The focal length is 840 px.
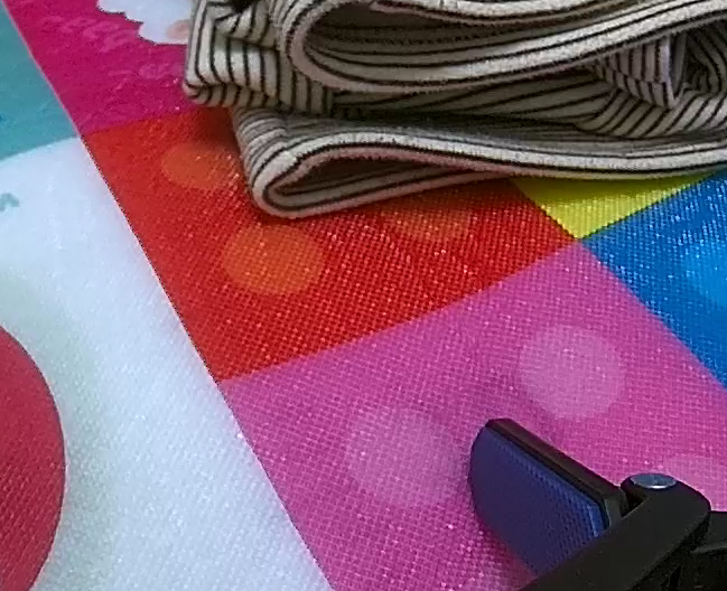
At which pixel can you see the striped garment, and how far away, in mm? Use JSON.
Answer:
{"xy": [478, 29], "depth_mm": 183}

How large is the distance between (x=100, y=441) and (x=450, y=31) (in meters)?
0.116

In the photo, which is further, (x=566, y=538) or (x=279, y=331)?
(x=279, y=331)

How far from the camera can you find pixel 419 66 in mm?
183

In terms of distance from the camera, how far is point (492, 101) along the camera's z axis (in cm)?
20.5

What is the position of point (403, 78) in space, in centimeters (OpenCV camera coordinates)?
(1.0, -4.8, 18.2)

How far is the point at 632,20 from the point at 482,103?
0.144 feet

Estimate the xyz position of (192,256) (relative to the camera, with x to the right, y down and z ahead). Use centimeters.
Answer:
(-3.9, -0.9, 18.6)

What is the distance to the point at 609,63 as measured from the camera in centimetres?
19.5

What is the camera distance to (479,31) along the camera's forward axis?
0.184 m

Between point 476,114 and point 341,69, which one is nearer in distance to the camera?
point 341,69

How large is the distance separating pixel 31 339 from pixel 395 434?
0.077 m

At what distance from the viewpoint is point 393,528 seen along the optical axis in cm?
14.2

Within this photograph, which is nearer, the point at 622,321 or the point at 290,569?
the point at 290,569

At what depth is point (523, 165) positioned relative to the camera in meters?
0.196

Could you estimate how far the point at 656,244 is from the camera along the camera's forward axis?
19.8 cm

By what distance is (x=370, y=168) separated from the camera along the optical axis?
0.647 feet

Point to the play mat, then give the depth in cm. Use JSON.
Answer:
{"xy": [422, 387], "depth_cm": 16.6}
